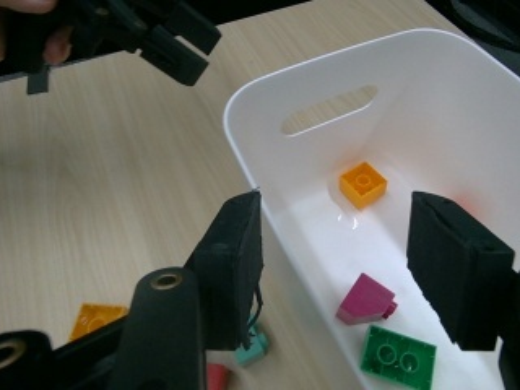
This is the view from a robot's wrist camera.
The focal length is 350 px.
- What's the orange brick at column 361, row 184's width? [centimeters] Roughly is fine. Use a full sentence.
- The span of the orange brick at column 361, row 184 from edge to edge is 4cm.
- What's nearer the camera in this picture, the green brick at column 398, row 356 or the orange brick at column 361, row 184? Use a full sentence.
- Between the green brick at column 398, row 356 and the orange brick at column 361, row 184, the lens is nearest to the green brick.
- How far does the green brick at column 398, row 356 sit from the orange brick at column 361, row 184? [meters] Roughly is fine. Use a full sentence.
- In the real scene, the orange brick at column 361, row 184 and the green brick at column 398, row 356 are separated by 0.15m, point to point.
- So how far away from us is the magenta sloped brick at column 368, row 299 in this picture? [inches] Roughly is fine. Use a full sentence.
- The depth of the magenta sloped brick at column 368, row 299 is 10in.
